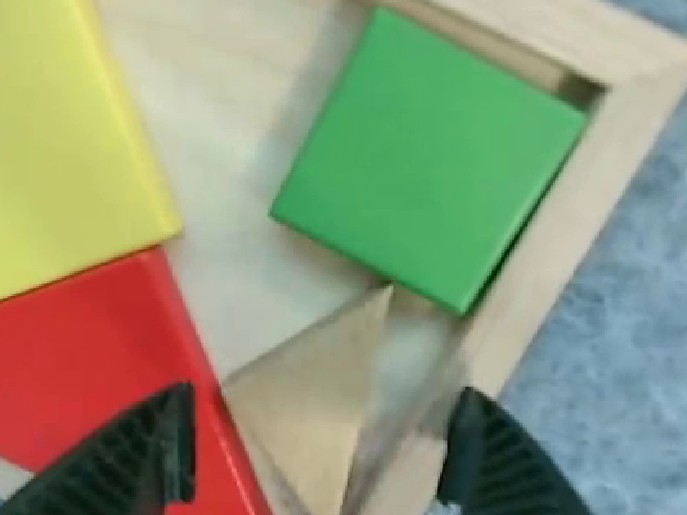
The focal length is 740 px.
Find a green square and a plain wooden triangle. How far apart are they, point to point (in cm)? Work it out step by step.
Green square: pixel (432, 151), depth: about 11.1 cm
Plain wooden triangle: pixel (298, 399), depth: about 12.9 cm
Offset in the image plane: about 4.5 cm
Depth offset = 12.9 - 11.1 = 1.8 cm
Total distance = sqrt(offset in the image plane^2 + depth offset^2) = sqrt(4.5^2 + 1.8^2) = 4.8 cm
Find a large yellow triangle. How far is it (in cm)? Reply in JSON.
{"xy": [22, 180], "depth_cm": 12.3}
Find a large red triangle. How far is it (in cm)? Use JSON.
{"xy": [22, 375], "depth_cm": 13.3}
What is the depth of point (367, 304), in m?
0.123
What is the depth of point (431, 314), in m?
0.126
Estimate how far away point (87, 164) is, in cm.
12.0
